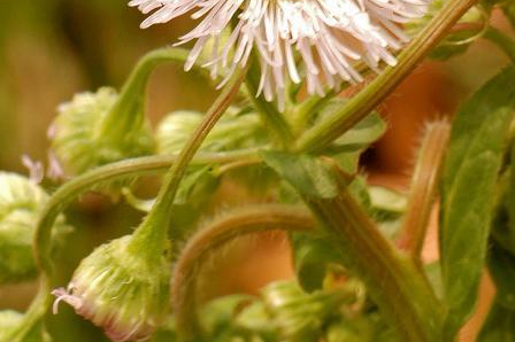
what is distance of the green leaf at 473,191 to the camera
Answer in mm. Number only. Answer: 112
